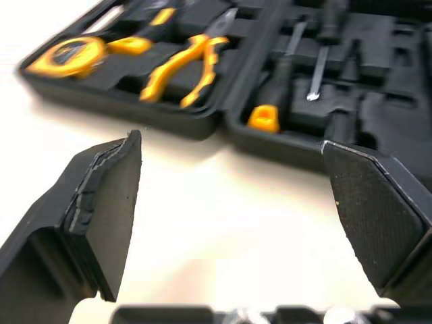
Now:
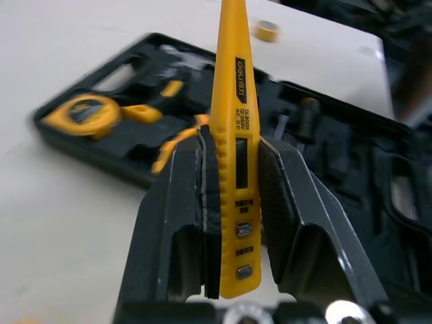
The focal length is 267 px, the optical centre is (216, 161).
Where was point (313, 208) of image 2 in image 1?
on the gripper
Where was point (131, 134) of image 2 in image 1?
[117, 67]
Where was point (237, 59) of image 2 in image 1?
moved
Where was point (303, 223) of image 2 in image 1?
on the gripper
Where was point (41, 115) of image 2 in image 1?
[26, 65]
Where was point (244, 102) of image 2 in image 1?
moved
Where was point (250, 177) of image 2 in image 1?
moved
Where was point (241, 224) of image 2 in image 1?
moved
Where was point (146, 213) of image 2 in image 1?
on the gripper
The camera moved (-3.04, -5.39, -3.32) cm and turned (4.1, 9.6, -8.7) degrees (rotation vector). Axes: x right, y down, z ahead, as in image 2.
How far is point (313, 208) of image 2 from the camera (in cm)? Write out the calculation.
Match in image 1: it moves with the camera, so can't triangulate
Estimated depth ~ 6.1 cm
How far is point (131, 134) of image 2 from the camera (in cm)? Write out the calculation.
Match in image 1: (117, 67)
Lens distortion: small
Without the rotation = (117, 67) rotated by (-4.1, -9.6, 8.7) degrees = (81, 64)
Parallax in y = 64 - 134 = -70 px
Pixels from centre = 64 - 161 = -97 px
Depth = (focal length * move down - pixels from centre * move ahead) / parallax = (267 * (-5.39) - (-97) * (-3.32)) / (-70) = (-1439.13 - 322.04) / (-70) = -1761.17 / (-70) = 25.2 cm
